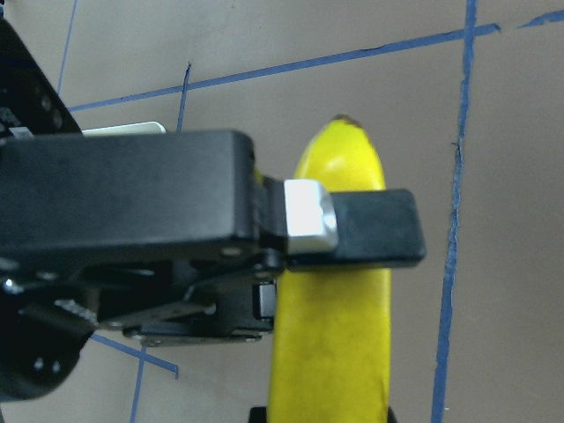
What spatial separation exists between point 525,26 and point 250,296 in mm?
355

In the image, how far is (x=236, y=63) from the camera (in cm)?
56.2

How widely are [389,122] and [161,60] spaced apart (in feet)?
1.379

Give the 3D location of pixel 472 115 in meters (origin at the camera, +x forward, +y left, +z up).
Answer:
(0.375, -0.175, 0.087)

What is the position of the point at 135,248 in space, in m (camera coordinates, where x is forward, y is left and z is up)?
(0.089, 0.032, -0.008)

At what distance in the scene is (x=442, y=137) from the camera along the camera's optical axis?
38.7 centimetres

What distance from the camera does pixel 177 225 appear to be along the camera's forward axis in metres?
0.089

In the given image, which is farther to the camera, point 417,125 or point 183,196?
point 417,125

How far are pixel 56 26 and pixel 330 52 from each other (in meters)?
0.741

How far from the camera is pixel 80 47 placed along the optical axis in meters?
0.828

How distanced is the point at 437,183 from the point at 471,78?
0.338 ft

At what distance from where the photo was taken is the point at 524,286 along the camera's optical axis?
0.331 metres

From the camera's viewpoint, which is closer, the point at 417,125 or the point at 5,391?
the point at 5,391

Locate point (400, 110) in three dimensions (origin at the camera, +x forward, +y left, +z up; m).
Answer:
(0.415, -0.120, 0.101)

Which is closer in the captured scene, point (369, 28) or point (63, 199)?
point (63, 199)

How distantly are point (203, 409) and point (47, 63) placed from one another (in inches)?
32.30

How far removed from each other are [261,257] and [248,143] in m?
0.031

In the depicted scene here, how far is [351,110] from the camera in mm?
448

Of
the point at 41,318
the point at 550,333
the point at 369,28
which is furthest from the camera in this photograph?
the point at 369,28

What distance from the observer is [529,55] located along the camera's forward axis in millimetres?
356

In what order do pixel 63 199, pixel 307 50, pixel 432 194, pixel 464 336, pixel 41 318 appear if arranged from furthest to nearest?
1. pixel 307 50
2. pixel 432 194
3. pixel 464 336
4. pixel 41 318
5. pixel 63 199

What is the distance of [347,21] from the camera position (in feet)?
1.540

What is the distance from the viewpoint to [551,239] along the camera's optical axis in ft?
1.069
